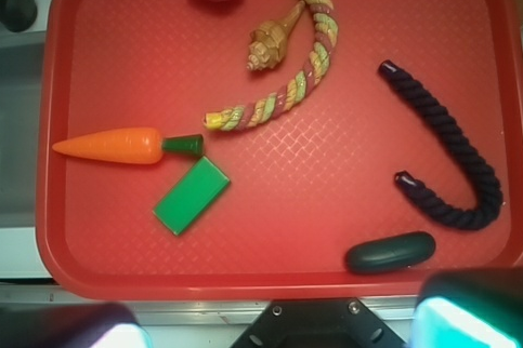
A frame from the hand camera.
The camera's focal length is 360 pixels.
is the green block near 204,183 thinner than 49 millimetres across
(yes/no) yes
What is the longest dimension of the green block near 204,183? Roughly 60 millimetres.
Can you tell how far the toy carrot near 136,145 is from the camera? It's roughly 274 millimetres from the lens.
